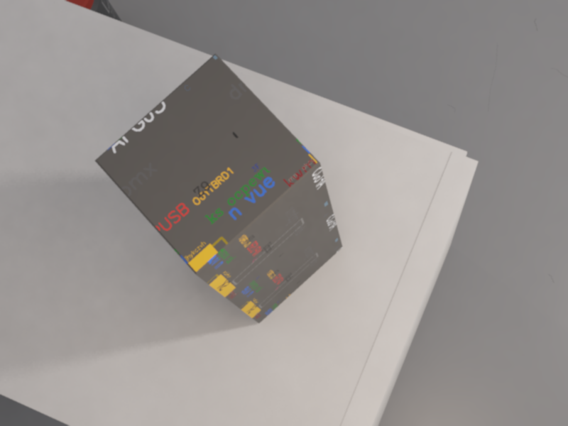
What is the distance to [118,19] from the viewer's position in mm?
986

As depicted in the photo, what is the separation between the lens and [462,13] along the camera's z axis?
1.004m

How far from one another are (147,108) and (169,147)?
0.790ft

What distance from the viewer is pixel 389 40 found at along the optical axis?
1006 millimetres

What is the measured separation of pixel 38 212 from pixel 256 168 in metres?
0.277

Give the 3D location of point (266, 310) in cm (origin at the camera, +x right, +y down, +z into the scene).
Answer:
(-1.1, 5.9, 62.8)

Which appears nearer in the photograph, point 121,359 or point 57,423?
point 121,359

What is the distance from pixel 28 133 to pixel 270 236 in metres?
0.271

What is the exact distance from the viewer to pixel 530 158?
96.9 cm

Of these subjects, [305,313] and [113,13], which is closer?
[305,313]

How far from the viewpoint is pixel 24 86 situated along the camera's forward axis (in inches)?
27.33

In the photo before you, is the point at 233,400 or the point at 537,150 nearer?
the point at 233,400

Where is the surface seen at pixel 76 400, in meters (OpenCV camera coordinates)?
(-0.130, 0.118, 0.648)

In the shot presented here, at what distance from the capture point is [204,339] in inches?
25.49

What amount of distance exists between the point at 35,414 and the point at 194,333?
381 mm

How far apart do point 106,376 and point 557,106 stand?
535 millimetres

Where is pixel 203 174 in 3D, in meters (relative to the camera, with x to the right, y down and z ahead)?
(-0.035, -0.017, 0.444)

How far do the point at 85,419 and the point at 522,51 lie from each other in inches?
22.41

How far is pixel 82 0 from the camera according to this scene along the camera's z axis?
0.896 metres

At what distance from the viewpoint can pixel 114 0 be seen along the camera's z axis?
3.426 feet

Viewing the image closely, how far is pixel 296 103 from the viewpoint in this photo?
2.207 feet
